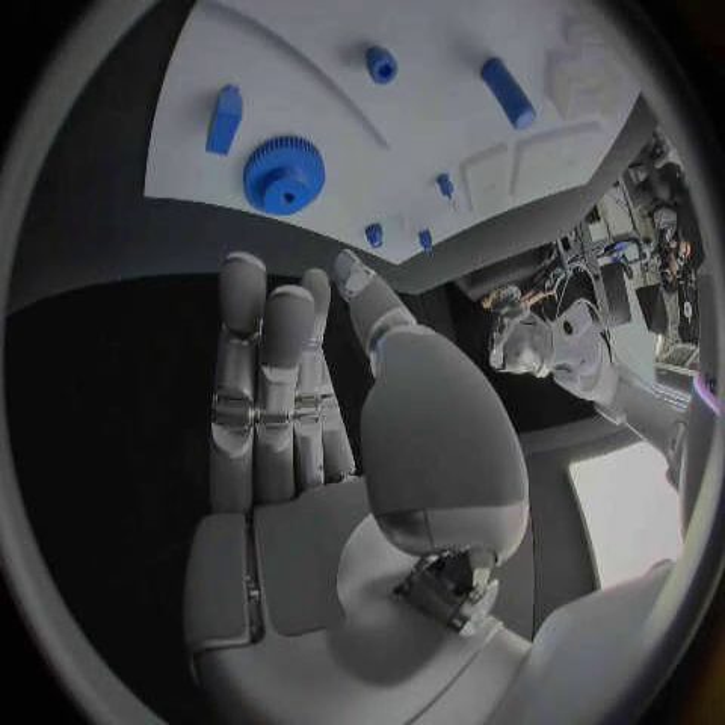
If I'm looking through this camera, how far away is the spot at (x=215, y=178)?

3.9 in.

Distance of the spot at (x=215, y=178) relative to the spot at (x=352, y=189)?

4.6 in.

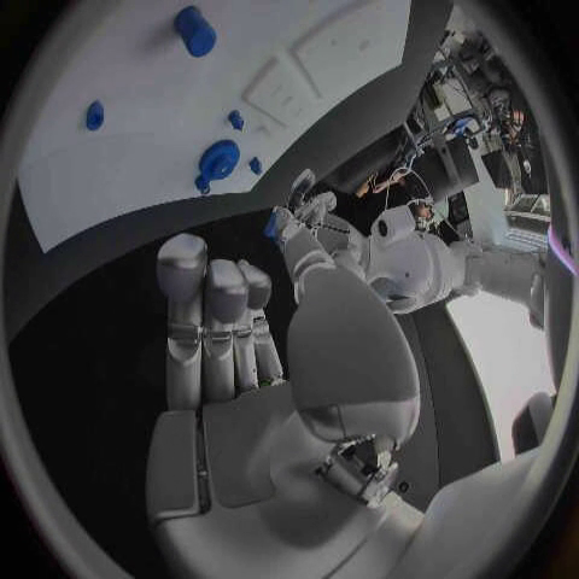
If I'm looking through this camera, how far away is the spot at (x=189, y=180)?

7.6 in.

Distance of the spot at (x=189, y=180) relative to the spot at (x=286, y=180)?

13.0 in.

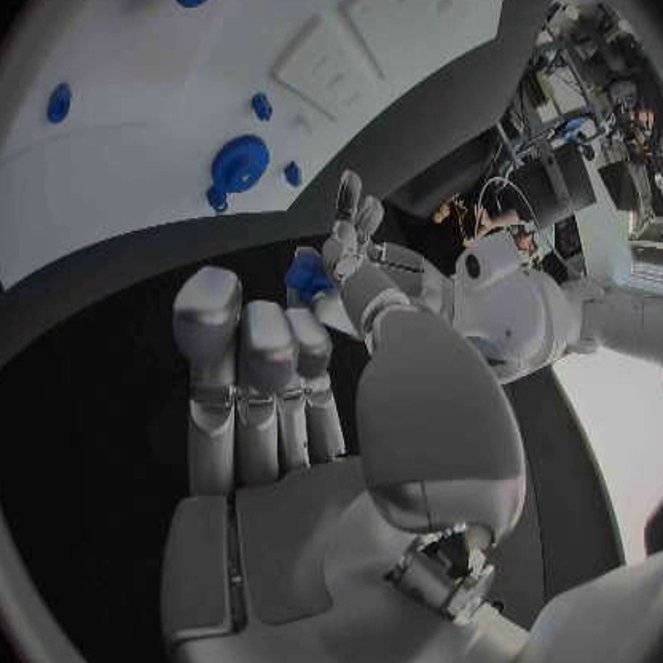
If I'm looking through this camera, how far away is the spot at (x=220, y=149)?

6.1 in.

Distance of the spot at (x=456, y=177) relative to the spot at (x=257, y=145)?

55.4 in.

